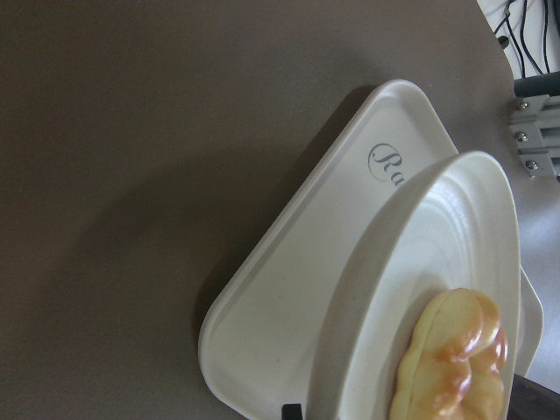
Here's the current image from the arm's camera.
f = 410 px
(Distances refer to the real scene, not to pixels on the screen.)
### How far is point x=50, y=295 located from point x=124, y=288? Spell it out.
thirty-two millimetres

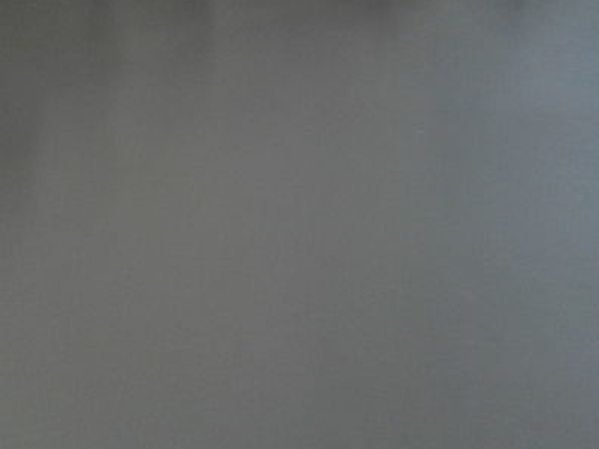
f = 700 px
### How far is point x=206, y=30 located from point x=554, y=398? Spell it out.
two hundred ninety-two millimetres

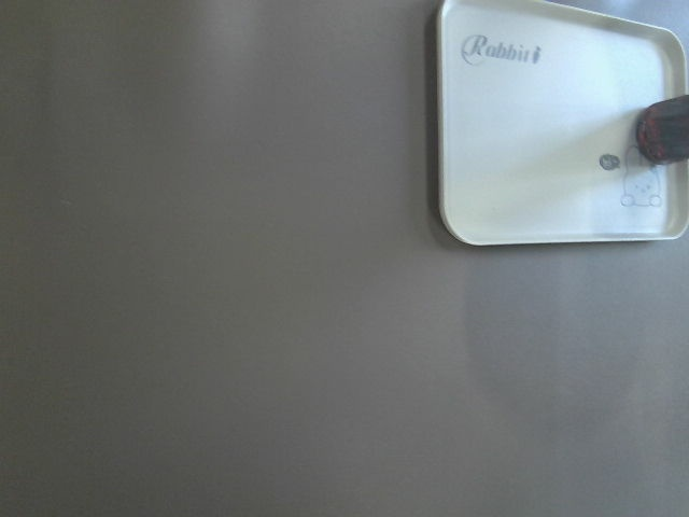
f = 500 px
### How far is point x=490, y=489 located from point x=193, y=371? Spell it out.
two hundred eighty-four millimetres

